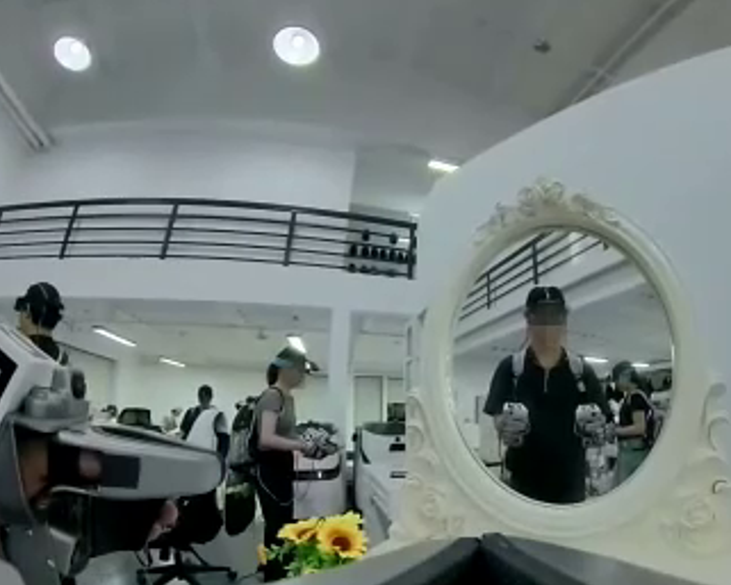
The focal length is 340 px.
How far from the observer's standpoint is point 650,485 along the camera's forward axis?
1.246 ft

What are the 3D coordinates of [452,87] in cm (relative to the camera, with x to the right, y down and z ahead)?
(116.9, -330.7, 523.0)

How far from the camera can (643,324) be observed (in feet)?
1.645

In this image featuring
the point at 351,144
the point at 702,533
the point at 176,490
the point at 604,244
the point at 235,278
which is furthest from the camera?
the point at 351,144

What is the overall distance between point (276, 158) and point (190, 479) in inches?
241.60

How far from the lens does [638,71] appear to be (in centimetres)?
403.3

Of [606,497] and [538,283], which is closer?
[606,497]

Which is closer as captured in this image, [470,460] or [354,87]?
[470,460]

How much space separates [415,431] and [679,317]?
22.55 inches

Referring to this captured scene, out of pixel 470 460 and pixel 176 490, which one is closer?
pixel 176 490

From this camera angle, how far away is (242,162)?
569.0cm

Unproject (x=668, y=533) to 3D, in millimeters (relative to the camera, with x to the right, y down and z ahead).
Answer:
(482, 391, 328)

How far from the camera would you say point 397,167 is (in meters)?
6.172

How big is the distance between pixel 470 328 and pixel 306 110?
5.859 m

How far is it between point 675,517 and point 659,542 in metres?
0.054

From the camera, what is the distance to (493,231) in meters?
0.708

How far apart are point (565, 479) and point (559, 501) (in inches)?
1.85

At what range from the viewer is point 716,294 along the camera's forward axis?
1.365 ft

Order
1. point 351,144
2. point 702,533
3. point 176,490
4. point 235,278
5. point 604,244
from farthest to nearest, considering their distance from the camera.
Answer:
point 351,144 → point 235,278 → point 604,244 → point 702,533 → point 176,490

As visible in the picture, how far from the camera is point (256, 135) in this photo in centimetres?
587.6

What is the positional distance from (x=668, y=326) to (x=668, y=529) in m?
0.368

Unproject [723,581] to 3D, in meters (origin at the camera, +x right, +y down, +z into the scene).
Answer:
(0.512, 0.425, 0.210)

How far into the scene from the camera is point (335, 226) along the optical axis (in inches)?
204.31
